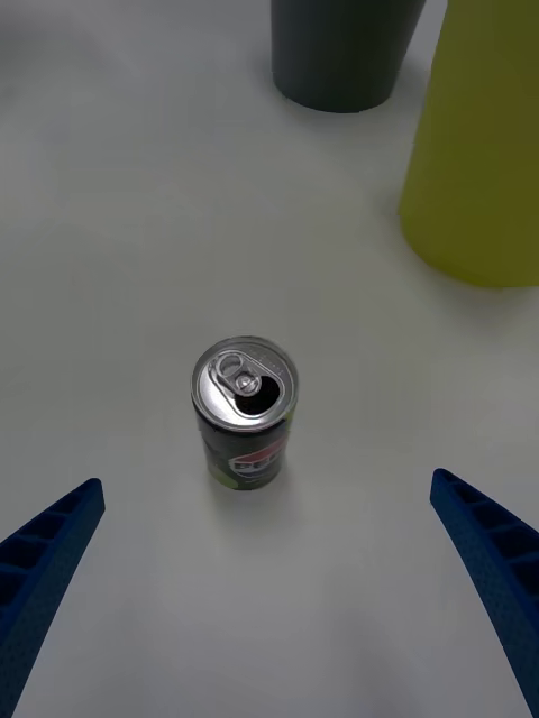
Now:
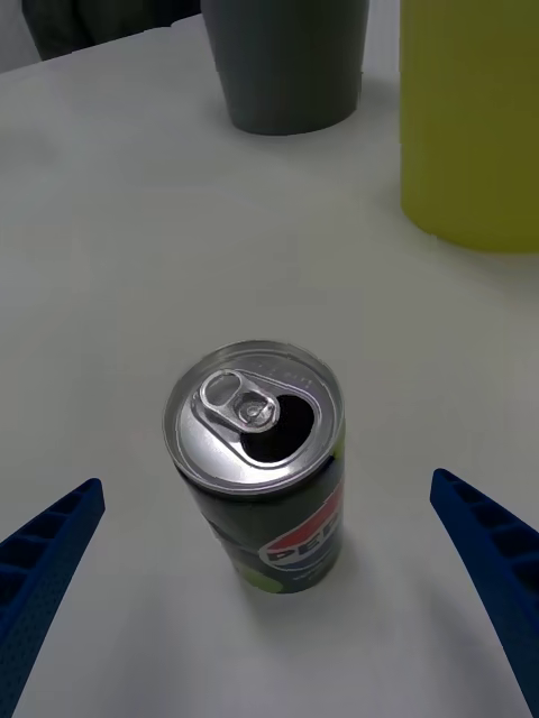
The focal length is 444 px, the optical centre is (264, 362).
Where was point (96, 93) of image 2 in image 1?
[146, 2]
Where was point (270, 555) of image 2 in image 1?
[236, 464]
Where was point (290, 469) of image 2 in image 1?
[258, 421]
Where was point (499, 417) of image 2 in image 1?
[411, 407]
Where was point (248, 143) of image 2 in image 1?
[284, 109]
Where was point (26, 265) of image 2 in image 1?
[71, 191]
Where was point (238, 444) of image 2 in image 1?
[232, 400]
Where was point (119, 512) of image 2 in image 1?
[133, 416]
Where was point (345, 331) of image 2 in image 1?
[322, 316]
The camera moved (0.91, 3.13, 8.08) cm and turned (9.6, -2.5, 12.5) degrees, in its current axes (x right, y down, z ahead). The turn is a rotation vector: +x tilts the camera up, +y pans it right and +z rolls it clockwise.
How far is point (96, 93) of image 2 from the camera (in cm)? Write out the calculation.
Same point in image 1: (146, 2)
Lens distortion: too large to triangulate
Estimated depth ≈ 66.5 cm
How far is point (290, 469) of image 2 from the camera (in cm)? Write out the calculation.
Same point in image 1: (258, 421)
Lens distortion: small
With the camera's turn undone = (258, 421) rotated by (-9.6, 2.5, -12.5) degrees = (299, 496)
Parallax in y = 496 − 469 = 27 px
Pixels from centre = 496 − 362 = 134 px
Depth = (focal length × move down − pixels from centre × move ahead) ÷ parallax = (444 × 3.13 − 134 × 8.08) ÷ 27 = (1389.72 − 1082.72) ÷ 27 = 307 ÷ 27 = 11.4 cm
